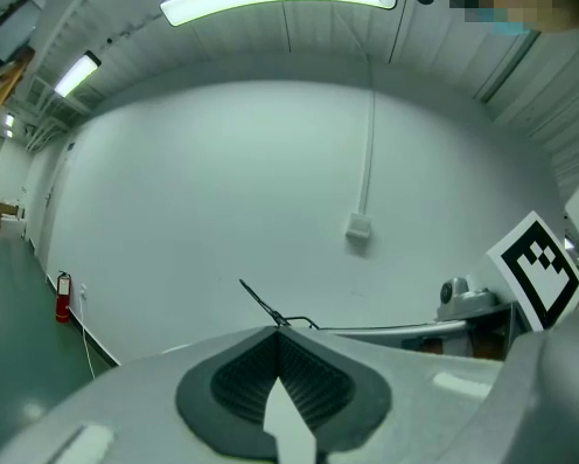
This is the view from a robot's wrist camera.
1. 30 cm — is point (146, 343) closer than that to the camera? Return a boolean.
False
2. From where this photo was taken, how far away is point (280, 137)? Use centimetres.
Its depth is about 80.0 cm.
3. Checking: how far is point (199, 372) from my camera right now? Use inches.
Maybe 2.2 in.
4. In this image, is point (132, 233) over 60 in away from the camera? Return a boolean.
False
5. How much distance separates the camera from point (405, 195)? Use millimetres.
Roughly 693 mm.
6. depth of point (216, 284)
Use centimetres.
Around 70.8 cm.
